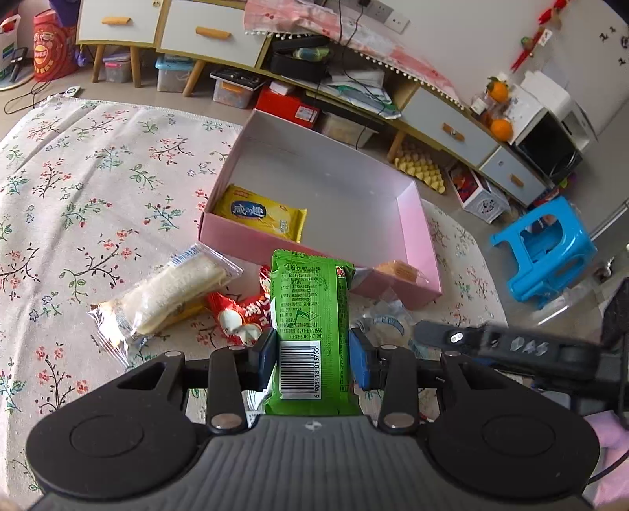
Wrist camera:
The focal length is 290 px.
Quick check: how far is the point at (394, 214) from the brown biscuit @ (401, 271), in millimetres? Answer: 150 millimetres
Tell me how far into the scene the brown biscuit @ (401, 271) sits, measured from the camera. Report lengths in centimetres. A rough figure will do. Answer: 28 centimetres
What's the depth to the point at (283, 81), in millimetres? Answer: 879 millimetres
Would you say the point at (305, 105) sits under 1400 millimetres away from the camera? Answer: yes
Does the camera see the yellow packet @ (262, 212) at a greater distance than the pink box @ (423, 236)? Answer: no
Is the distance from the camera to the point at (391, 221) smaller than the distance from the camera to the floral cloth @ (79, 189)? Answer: no
